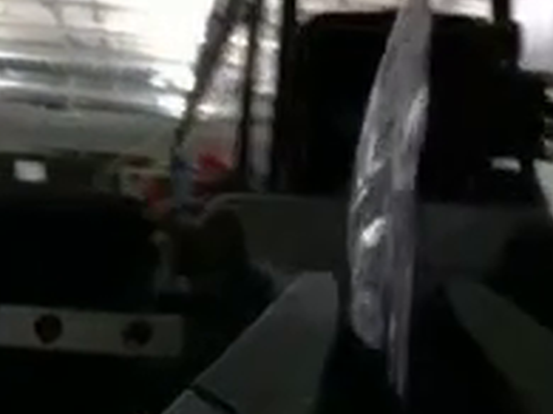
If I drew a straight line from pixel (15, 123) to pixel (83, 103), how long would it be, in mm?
Roughly 416 millimeters.
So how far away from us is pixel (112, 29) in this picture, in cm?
Roughly 540.0 centimeters.
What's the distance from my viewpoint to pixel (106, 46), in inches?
Roughly 214.5 inches.
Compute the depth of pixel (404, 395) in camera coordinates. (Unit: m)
Roughly 0.093 meters.
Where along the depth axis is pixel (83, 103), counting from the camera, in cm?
Roughly 557.3 centimeters.
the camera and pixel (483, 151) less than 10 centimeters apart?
No.
